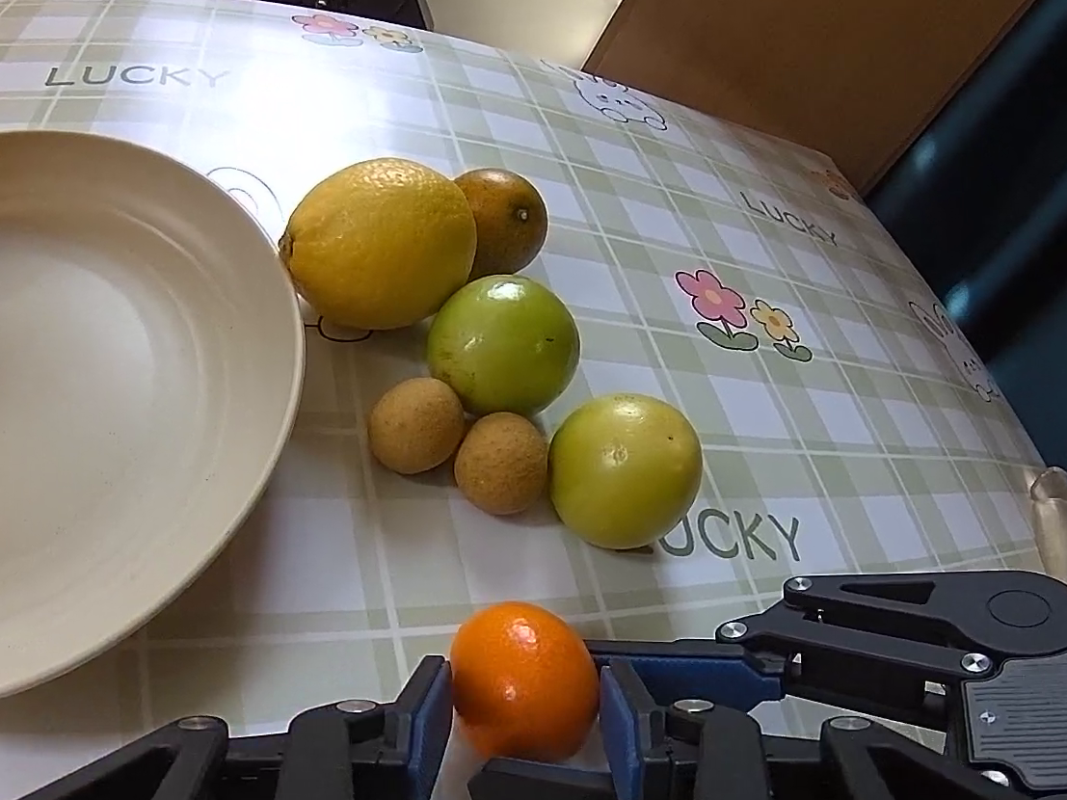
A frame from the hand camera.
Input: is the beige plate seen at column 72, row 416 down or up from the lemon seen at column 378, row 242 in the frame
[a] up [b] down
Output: [b] down
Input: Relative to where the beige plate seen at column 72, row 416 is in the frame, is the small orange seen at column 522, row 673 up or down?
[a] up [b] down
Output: [b] down
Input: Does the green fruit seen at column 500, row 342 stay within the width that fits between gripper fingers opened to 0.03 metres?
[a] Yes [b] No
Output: [b] No
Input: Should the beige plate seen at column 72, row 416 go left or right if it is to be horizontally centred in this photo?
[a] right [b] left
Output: [a] right
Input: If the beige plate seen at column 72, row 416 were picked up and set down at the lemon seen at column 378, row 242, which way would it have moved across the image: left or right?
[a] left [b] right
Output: [b] right
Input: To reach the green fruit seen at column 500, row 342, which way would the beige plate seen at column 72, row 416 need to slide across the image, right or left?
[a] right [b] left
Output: [a] right
